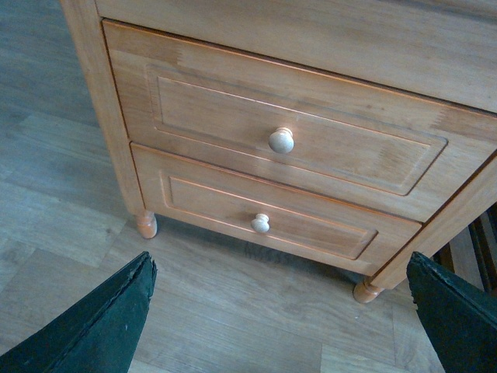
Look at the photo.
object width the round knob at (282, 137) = 2.3cm.
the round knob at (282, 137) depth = 29.8cm.
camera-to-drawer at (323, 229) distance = 41.4cm.
